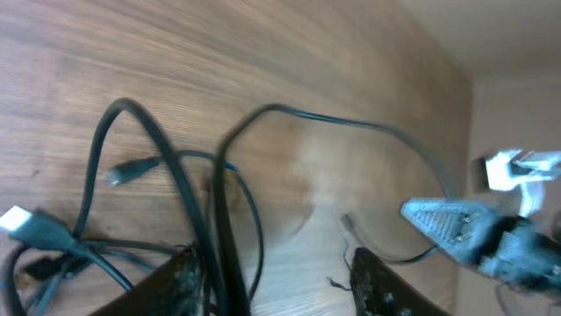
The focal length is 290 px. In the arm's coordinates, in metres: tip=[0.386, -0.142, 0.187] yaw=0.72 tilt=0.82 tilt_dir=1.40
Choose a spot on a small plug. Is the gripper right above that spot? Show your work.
Small plug: pixel (129, 170)
Going straight down, the gripper lands at: (134, 199)
Gap right in the picture ~ -0.005 m
Gap up in the picture ~ 0.026 m
Picture right, in the arm's axes = (cos(yaw), sin(yaw)) = (cos(0.72), sin(0.72)) = (0.752, 0.659)
Picture up, in the arm's axes = (-sin(yaw), cos(yaw)) = (-0.659, 0.752)
Move = gap right * picture right + gap up * picture up = -0.005 * (0.752, 0.659) + 0.026 * (-0.659, 0.752) = (-0.021, 0.016) m
Target = tip + move = (0.386, -0.142) + (-0.021, 0.016) = (0.365, -0.126) m
Length of the move = sqrt((-0.021)**2 + 0.016**2) = 0.026 m
Lined up (within 0.02 m)? 0.026 >= 0.02, so no
